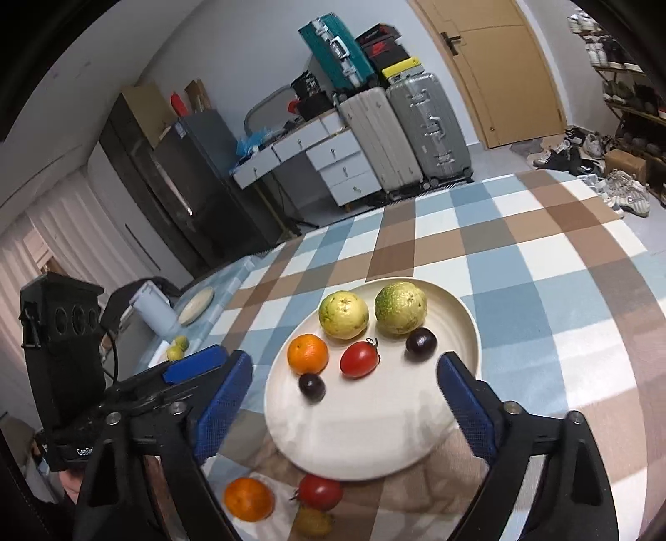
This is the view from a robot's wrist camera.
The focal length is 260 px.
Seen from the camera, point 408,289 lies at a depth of 20.0 centimetres.
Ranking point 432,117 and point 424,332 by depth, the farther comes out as point 432,117.
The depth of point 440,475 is 11.9 centimetres.
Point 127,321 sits 89.2 centimetres from the camera.
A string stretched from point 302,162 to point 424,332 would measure 213.0 centimetres.
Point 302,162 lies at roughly 196.2 centimetres from the camera.
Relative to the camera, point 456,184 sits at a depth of 148.6 centimetres.
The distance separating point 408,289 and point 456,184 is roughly 161.0 centimetres.
